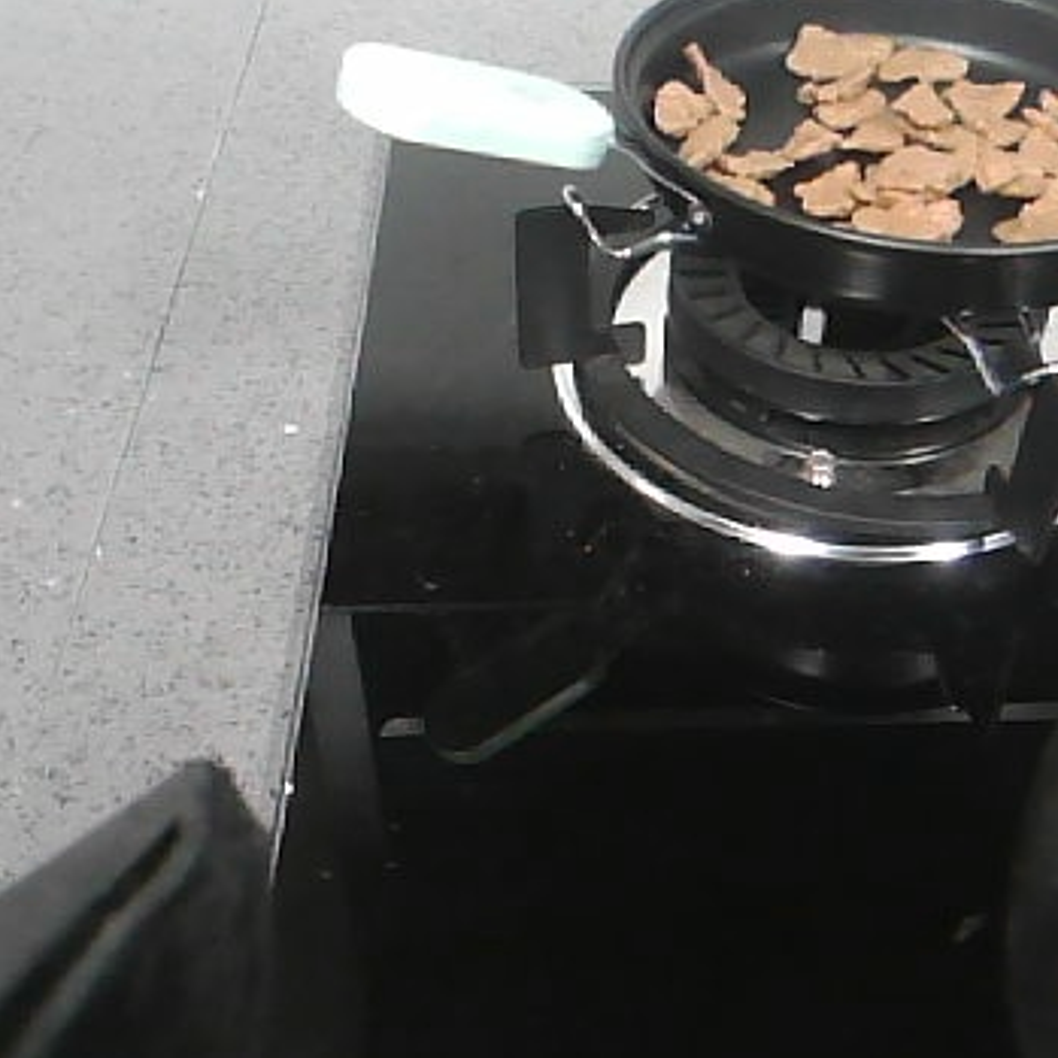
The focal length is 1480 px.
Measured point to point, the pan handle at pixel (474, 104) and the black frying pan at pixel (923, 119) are 14.1 cm apart.
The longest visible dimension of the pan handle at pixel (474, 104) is 6.2 cm.
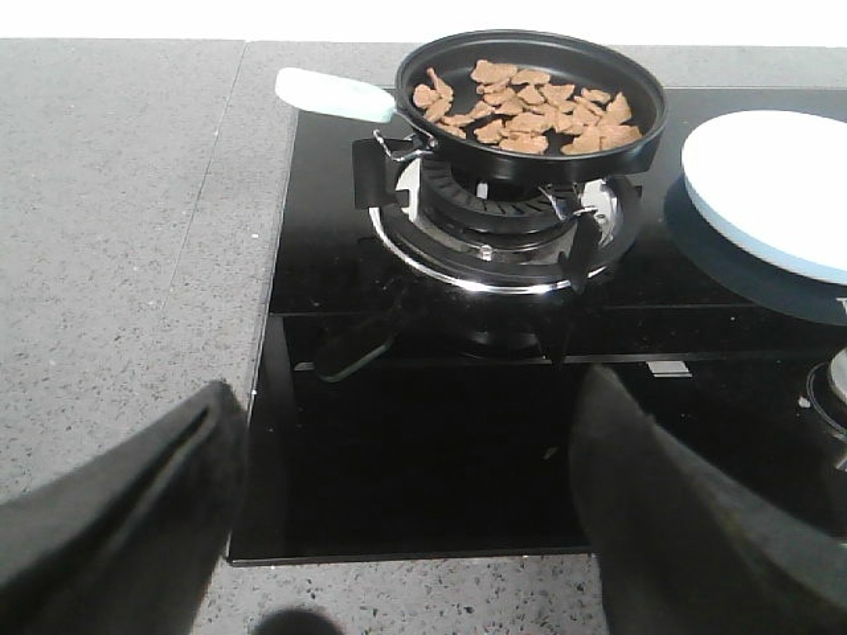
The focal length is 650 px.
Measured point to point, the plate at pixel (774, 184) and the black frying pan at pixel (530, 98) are 20.7 cm apart.
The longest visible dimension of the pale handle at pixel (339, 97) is 6.3 cm.
